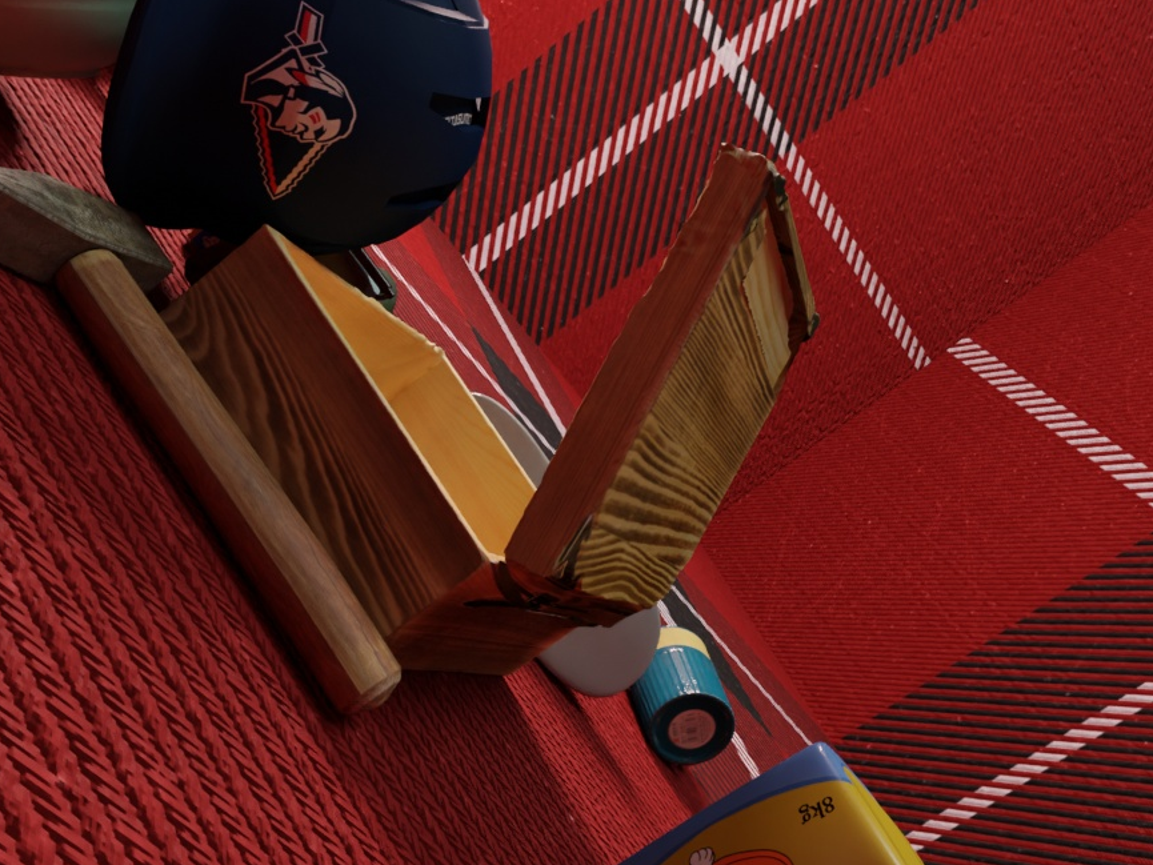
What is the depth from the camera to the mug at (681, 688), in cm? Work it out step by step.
Opposite edges: (661, 627), (711, 759)
True span across the view ≈ 13.0 cm
Span in the image = √((711 - 661)² + (759 - 627)²) = 141 px
Focal length ≈ 1220 px
Distance from the camera = focal length × true span / span in the image = 1220 × 13.0 / 141 = 112.5 cm
